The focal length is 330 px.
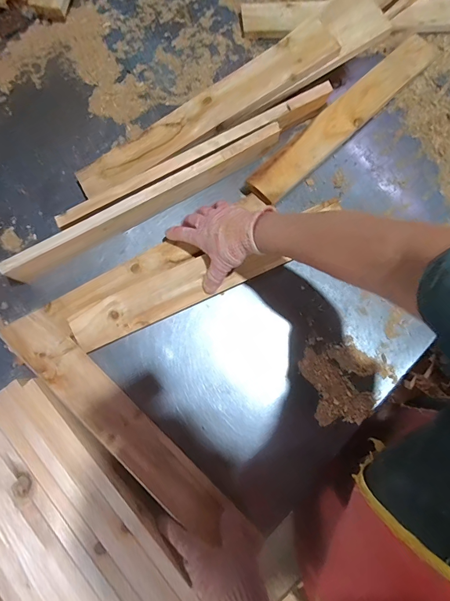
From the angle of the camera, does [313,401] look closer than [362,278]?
No

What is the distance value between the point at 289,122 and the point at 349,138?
130mm

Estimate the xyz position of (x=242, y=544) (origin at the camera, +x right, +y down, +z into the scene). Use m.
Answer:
(0.023, 0.325, 0.442)

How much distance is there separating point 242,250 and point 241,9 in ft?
1.955

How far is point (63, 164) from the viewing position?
626 millimetres

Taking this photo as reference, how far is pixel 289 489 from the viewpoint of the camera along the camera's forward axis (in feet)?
1.688

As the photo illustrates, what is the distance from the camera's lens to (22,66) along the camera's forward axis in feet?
2.219

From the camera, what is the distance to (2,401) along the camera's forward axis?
18.41 inches

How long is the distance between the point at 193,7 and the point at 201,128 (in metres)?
0.367

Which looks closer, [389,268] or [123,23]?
[389,268]

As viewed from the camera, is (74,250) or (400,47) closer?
(74,250)

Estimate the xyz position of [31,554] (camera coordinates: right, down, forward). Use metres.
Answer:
(-0.253, 0.332, 0.435)

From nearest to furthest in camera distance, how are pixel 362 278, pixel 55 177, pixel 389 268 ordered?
pixel 389 268
pixel 362 278
pixel 55 177

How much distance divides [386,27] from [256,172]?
33.7 centimetres

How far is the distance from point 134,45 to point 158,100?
0.486ft

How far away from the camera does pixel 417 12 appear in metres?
0.709

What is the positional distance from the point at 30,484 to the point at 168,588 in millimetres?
228

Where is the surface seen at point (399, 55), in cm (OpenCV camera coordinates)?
(36.0, -50.5, 68.5)

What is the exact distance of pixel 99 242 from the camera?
1.873 ft

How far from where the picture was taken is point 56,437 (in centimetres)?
46.2

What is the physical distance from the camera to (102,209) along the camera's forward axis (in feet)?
1.795

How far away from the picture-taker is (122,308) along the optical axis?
53.1 cm

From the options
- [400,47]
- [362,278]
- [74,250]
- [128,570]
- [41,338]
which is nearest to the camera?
[362,278]
